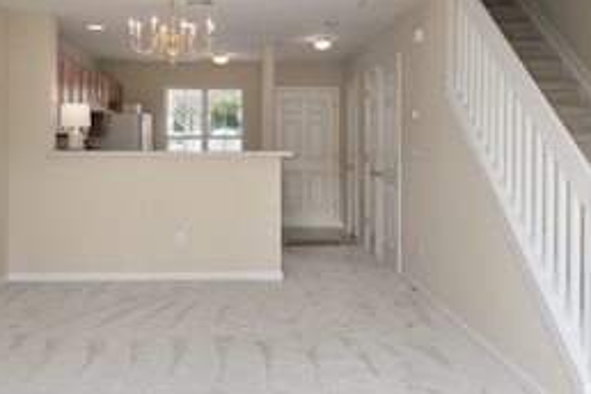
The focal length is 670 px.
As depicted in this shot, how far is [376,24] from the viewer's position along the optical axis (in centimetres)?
610

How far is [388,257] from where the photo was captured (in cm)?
655

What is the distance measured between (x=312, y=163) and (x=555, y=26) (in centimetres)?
476

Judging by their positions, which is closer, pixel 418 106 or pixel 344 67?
pixel 418 106

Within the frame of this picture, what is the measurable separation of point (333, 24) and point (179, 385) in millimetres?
3849

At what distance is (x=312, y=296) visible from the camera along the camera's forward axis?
532cm

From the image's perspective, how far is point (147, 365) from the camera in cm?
366

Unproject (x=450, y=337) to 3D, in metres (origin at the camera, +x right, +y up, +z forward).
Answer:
(0.95, -0.86, 4.23)

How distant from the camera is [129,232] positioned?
590 cm

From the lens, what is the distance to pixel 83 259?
19.2ft

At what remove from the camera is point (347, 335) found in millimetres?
4255

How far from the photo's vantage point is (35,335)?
13.8ft

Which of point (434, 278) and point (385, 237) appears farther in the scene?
point (385, 237)

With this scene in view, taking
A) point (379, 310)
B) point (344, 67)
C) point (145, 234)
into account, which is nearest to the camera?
point (379, 310)

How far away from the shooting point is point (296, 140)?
30.5 ft

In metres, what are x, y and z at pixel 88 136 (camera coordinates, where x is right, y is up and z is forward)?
(-2.42, 0.72, 7.74)

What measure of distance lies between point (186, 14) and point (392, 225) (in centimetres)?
270

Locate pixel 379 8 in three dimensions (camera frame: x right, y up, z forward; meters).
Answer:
(0.68, 1.55, 5.40)

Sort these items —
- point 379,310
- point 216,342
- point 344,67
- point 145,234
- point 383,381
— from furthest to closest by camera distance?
point 344,67
point 145,234
point 379,310
point 216,342
point 383,381

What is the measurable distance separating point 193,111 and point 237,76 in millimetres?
788

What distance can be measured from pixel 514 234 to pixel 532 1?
2.70 meters

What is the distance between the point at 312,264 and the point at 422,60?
7.97 feet

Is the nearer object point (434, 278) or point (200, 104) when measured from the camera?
point (434, 278)
